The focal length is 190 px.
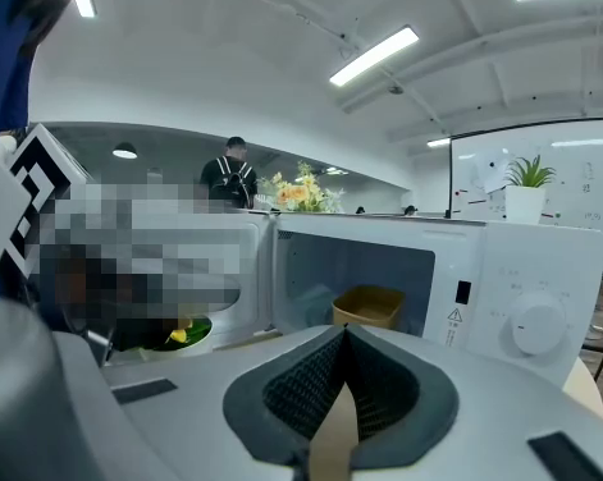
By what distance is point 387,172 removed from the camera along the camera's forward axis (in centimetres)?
419.2

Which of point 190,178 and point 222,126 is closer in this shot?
point 222,126

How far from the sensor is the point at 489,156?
32.44 inches

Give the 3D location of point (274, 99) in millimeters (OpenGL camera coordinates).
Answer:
(-526, 2240, -2713)

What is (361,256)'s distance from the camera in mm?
524

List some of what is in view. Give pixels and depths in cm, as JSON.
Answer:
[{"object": "food container", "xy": [368, 307], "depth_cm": 40.6}]

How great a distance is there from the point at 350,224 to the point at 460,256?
135 mm

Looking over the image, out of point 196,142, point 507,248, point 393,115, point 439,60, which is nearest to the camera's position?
point 507,248

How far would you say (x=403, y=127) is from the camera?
11.841ft

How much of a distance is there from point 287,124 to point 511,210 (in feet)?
11.213

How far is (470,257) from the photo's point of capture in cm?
13.3

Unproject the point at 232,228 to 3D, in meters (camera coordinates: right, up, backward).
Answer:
(-0.118, 0.020, -0.333)

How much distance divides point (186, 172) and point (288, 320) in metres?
3.541

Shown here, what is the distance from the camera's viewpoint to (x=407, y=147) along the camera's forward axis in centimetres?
428.6

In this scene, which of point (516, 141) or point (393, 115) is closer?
point (516, 141)

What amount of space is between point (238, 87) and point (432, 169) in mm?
4586

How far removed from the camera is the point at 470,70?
1.534 m

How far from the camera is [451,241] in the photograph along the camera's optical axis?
5.80 inches
